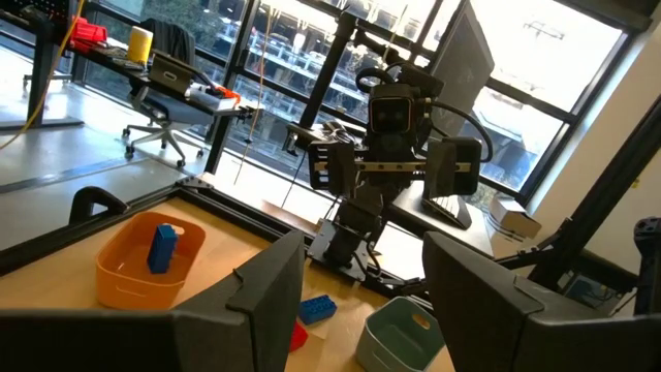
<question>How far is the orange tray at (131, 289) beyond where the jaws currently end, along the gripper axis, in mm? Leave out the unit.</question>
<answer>228</answer>
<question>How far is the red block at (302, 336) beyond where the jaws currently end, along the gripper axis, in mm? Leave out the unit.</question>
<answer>276</answer>
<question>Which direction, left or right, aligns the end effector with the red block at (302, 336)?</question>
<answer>left</answer>
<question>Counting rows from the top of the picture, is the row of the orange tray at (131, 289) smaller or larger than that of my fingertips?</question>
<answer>Larger</answer>
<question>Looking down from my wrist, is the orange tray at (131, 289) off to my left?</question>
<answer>Yes</answer>
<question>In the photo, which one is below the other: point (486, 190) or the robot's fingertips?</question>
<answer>The robot's fingertips</answer>
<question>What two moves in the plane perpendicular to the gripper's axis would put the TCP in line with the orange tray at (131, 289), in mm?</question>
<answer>249 left, 189 down</answer>
